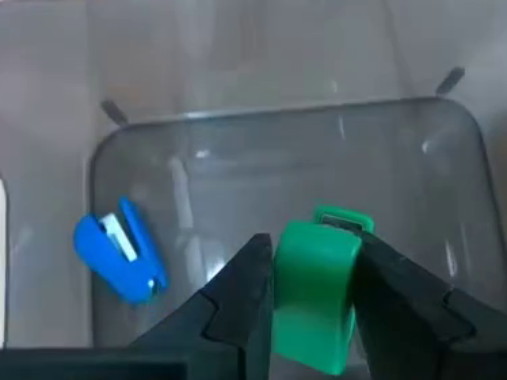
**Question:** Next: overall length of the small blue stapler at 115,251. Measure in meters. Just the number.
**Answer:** 0.035

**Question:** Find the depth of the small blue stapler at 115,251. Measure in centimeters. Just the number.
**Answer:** 16.4

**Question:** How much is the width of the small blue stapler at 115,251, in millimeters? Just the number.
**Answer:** 23

